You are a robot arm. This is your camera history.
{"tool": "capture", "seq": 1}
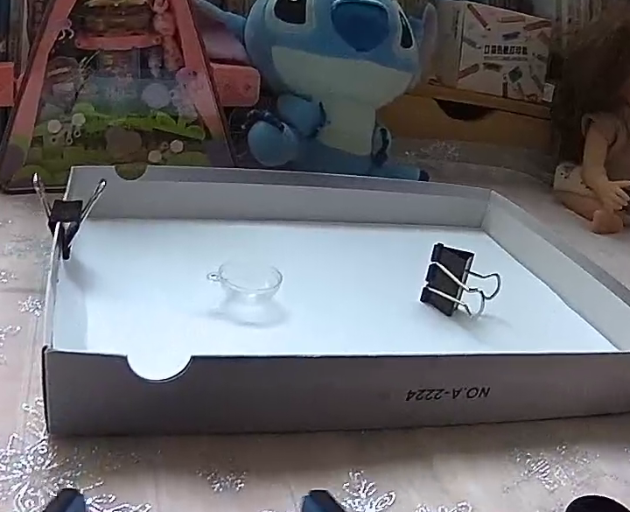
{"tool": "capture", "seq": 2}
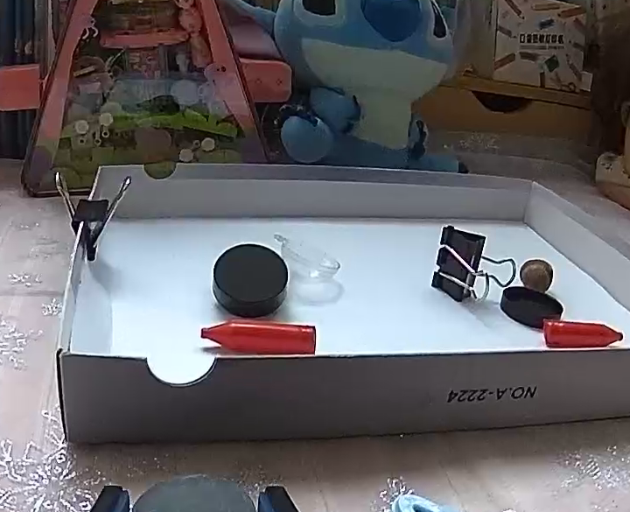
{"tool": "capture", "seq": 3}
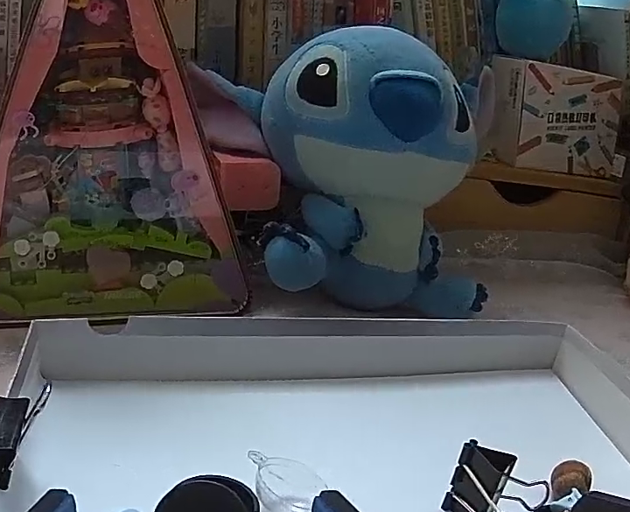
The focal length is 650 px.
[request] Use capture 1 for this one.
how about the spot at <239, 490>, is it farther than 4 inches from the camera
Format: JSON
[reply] {"estimate": true}
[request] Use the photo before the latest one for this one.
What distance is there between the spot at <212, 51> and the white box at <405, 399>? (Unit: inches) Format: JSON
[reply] {"estimate_in": 12.8}
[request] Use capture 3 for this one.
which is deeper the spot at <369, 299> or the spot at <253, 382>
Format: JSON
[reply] {"estimate": "spot at <369, 299>"}
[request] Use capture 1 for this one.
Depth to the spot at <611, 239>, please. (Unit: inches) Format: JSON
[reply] {"estimate_in": 22.3}
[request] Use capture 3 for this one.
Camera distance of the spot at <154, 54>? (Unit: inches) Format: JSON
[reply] {"estimate_in": 13.4}
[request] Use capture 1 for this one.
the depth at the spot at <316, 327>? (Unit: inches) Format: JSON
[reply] {"estimate_in": 12.2}
